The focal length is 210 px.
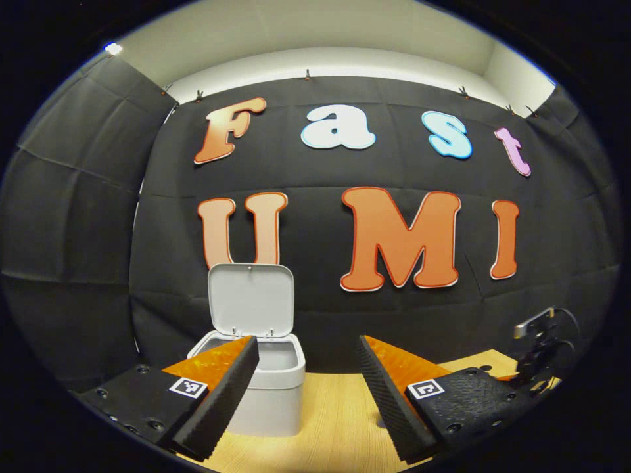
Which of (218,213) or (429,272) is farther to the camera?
(218,213)

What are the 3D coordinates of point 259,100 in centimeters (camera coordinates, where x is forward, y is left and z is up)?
(69.9, 23.2, 66.2)

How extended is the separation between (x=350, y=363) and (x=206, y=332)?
1.764 ft

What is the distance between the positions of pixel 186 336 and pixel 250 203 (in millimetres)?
630

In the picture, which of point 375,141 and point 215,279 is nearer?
point 215,279

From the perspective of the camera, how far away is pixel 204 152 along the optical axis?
0.699 metres

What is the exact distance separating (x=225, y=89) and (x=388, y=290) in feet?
4.063

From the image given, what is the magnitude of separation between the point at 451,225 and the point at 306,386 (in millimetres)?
738

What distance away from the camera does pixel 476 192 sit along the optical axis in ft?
1.816

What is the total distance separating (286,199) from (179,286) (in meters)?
0.529

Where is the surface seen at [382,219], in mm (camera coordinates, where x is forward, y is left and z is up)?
(566, -189, 56)

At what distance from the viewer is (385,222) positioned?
0.565 meters

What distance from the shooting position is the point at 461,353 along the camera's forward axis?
0.546m

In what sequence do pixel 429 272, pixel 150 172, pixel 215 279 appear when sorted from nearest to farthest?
pixel 215 279 → pixel 429 272 → pixel 150 172

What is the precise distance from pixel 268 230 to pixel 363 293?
348mm

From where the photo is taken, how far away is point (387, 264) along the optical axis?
56.1 centimetres

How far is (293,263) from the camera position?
0.601 meters

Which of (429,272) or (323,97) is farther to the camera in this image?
(323,97)

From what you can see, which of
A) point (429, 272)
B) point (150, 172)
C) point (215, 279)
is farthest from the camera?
point (150, 172)

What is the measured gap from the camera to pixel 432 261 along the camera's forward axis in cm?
54.9

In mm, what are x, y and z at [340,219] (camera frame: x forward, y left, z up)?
(592, -70, 54)

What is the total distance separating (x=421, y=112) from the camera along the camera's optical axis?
23.33 inches

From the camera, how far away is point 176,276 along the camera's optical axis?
2.092ft
